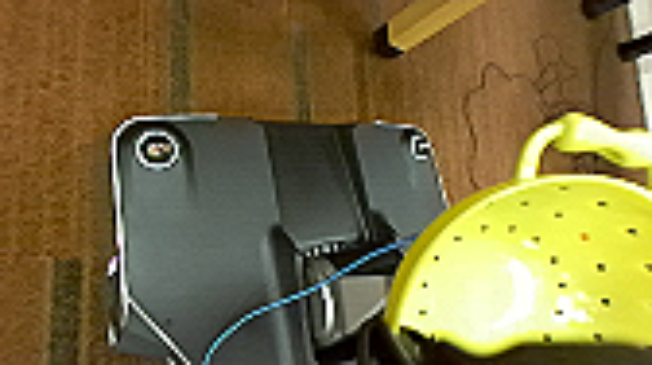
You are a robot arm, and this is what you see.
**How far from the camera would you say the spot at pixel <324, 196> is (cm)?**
65.9

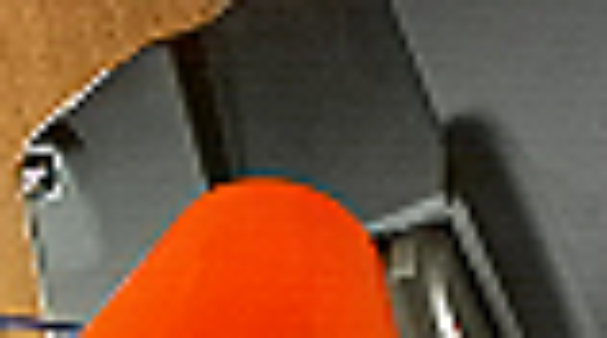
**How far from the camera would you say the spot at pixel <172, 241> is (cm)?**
15.4

